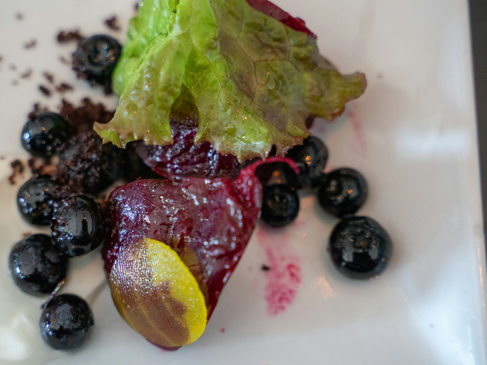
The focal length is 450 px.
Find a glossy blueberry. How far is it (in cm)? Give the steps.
Pixel: (360, 247)
Edges: (337, 223), (382, 271)
Size in the image = sqrt((382 - 337)**2 + (271 - 223)**2) = 66 px
Real size ~ 1.5 cm
Depth = focal length * real size / size in the image = 450 * 1.5 / 66 = 10.2 cm
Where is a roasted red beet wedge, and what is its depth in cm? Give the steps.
Pixel: (186, 233)
Edges: (120, 311), (275, 156)
Size in the image = sqrt((275 - 120)**2 + (311 - 156)**2) = 219 px
Real size ~ 4.6 cm
Depth = focal length * real size / size in the image = 450 * 4.6 / 219 = 9.5 cm
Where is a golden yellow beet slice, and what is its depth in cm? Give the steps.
Pixel: (157, 293)
Edges: (125, 248), (192, 342)
Size in the image = sqrt((192 - 125)**2 + (342 - 248)**2) = 115 px
Real size ~ 2.3 cm
Depth = focal length * real size / size in the image = 450 * 2.3 / 115 = 9.0 cm
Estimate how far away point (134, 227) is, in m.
0.096
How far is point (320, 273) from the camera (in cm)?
10.8
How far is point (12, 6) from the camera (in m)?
0.115
